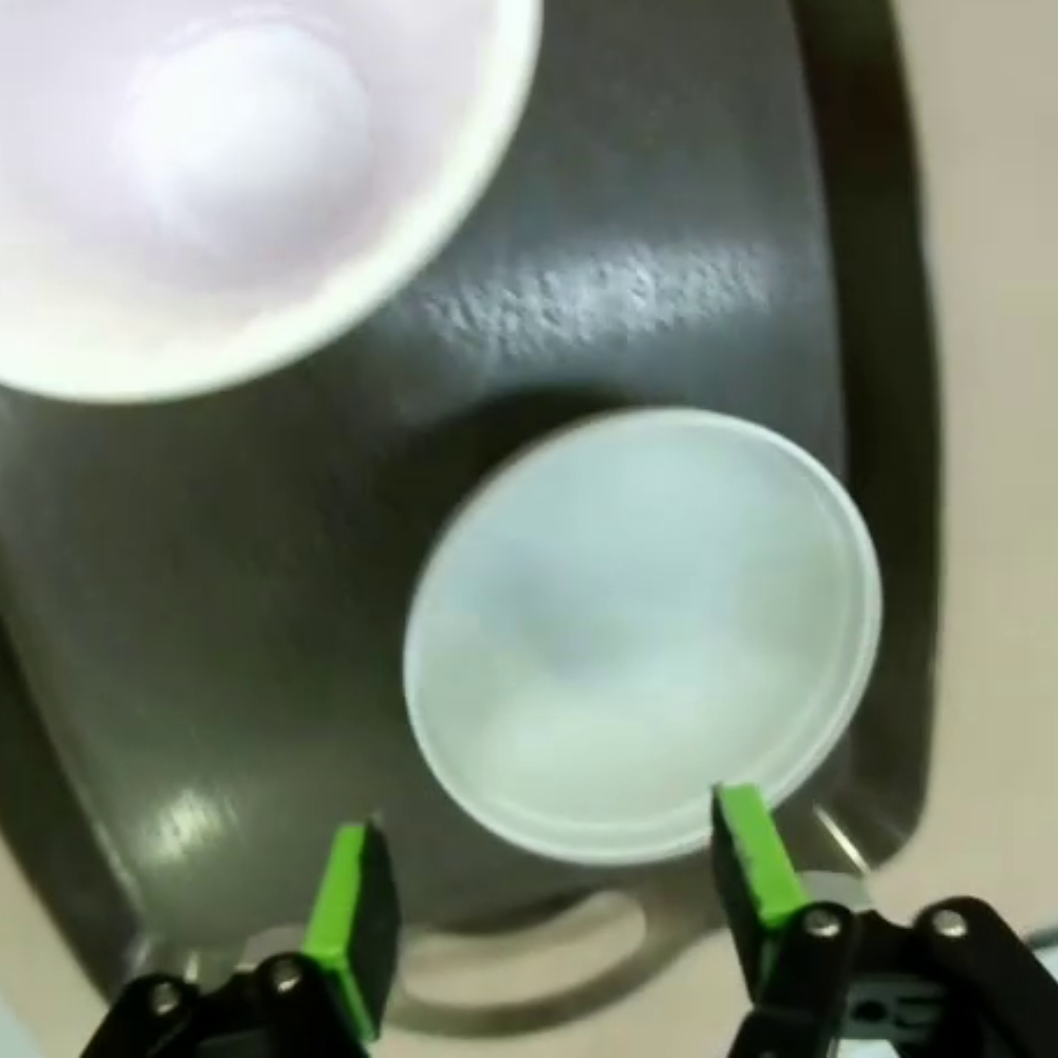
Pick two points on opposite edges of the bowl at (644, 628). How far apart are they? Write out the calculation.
Actual size ≈ 11.1 cm
Edges: (422, 756), (858, 512)
Size in pixels = sqrt((858 - 422)^2 + (756 - 512)^2) = 500 px
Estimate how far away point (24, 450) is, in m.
0.195
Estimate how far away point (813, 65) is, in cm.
19.8
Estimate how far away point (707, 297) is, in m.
0.215
